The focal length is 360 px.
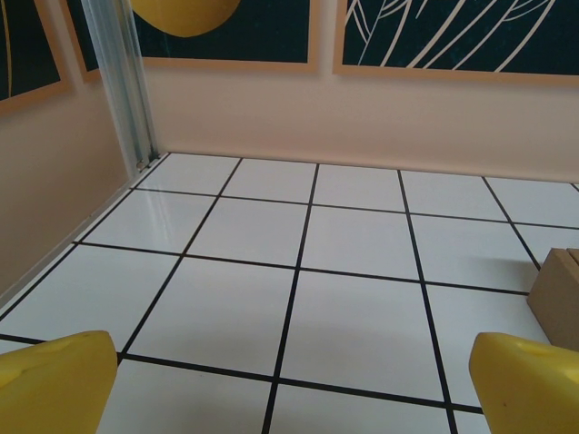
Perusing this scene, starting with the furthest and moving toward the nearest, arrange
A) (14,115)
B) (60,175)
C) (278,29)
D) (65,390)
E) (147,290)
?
1. (278,29)
2. (60,175)
3. (14,115)
4. (147,290)
5. (65,390)

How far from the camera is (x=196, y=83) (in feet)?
1.53

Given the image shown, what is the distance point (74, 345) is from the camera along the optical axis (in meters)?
0.08

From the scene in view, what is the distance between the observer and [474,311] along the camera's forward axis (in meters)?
0.26

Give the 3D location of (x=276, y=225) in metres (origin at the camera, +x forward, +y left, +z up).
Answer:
(0.346, 0.012, -0.008)

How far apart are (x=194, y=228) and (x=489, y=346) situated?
0.953 feet

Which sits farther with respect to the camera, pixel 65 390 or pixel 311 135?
pixel 311 135

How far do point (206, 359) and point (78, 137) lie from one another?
12.34 inches

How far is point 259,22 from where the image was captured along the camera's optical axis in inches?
16.51

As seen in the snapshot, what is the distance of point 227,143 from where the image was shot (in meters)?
0.51

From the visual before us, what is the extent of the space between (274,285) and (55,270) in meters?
0.18

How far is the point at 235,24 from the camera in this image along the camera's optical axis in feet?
1.40

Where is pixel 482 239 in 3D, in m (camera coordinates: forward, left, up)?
(0.331, -0.178, -0.021)

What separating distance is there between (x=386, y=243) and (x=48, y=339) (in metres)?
0.27

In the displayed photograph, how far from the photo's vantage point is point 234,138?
50.0cm

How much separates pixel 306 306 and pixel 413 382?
8.6 centimetres

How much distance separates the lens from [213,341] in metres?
0.24

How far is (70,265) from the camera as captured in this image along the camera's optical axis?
0.29 m

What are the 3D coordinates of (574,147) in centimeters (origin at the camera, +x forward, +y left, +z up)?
(43.6, -34.7, 8.5)

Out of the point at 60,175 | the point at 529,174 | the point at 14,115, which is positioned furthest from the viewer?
the point at 529,174

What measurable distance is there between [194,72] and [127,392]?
38.6cm

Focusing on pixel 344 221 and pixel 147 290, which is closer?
pixel 147 290

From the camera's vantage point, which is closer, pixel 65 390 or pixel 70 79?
pixel 65 390
